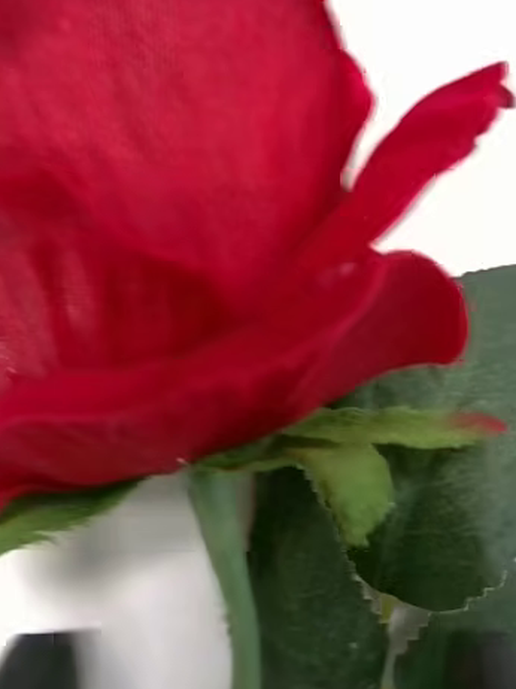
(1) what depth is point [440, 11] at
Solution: 12.4 centimeters from the camera.
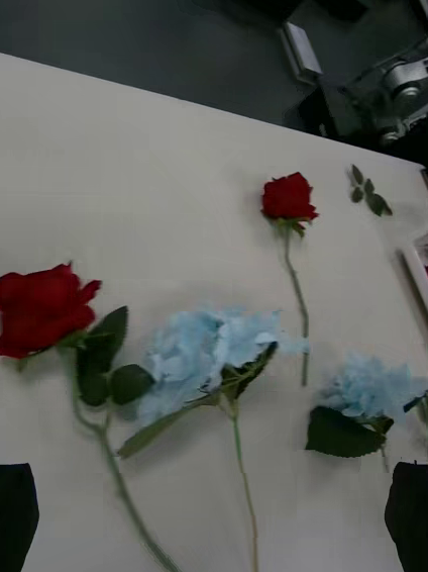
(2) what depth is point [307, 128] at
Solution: 234.2 centimeters from the camera.
